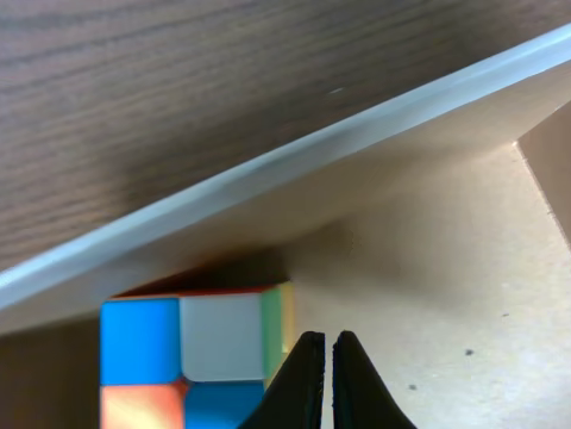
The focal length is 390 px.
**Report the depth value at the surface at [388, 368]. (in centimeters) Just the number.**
14.9

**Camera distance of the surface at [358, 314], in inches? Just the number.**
6.1

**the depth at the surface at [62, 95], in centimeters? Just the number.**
19.4

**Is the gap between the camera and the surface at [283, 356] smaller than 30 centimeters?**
yep

